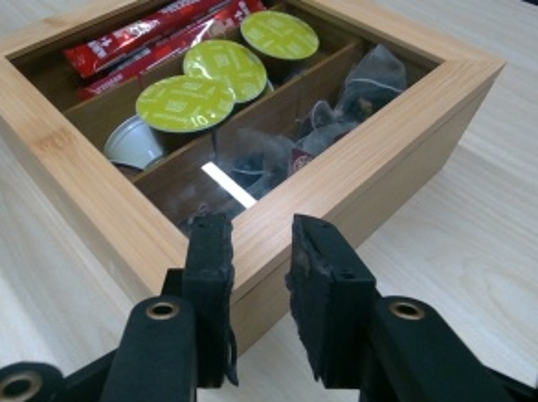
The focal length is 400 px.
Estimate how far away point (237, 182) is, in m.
0.235
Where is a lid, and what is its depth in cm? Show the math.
Position in the image: (276, 32)
Edges: (244, 21), (316, 50)
Apparent size = √((316 − 244)² + (50 − 21)²) = 78 px
Actual size ≈ 5.2 cm
Depth = focal length × actual size / apparent size = 400 × 5.2 / 78 = 26.7 cm
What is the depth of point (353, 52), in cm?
25.4
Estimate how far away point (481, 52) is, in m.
0.225
